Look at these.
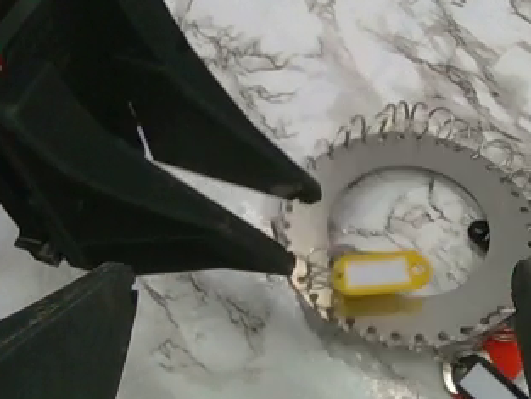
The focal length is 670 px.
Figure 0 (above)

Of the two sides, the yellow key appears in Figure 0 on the right.
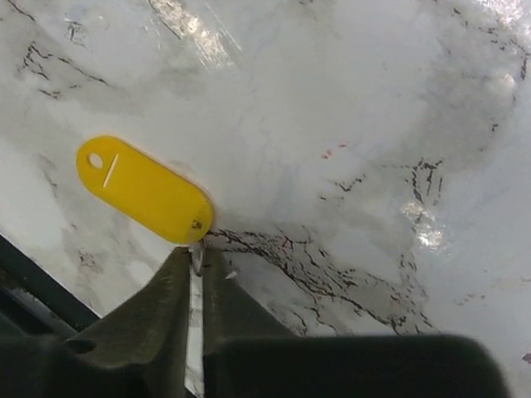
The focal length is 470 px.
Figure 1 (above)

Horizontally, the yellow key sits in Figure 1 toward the left.
